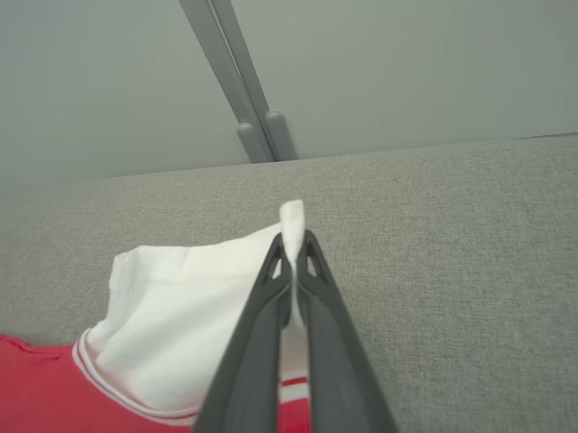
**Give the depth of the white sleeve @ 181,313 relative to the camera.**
131 millimetres from the camera.

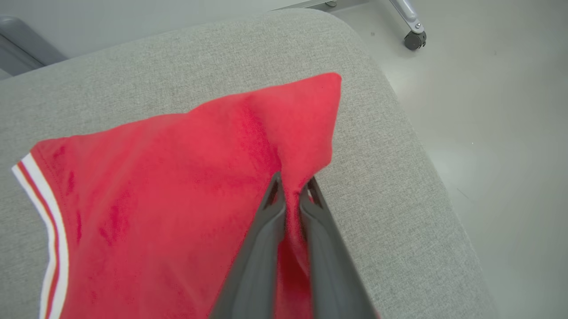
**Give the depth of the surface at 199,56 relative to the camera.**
183 millimetres from the camera.

